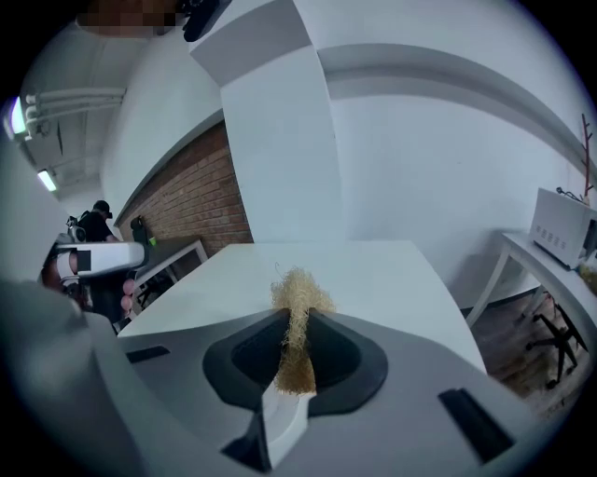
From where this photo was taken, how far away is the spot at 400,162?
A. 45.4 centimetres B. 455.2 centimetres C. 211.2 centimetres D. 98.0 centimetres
A.
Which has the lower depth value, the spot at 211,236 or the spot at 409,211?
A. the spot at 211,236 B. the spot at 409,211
B.
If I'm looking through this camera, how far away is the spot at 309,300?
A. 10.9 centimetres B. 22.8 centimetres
A.
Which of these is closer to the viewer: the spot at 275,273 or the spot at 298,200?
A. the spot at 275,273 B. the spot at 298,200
A.
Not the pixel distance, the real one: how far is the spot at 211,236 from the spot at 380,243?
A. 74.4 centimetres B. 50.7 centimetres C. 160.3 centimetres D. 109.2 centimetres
D.
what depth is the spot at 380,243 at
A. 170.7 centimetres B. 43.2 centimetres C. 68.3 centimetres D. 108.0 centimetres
B.
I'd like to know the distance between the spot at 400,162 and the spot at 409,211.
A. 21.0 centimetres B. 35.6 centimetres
A.
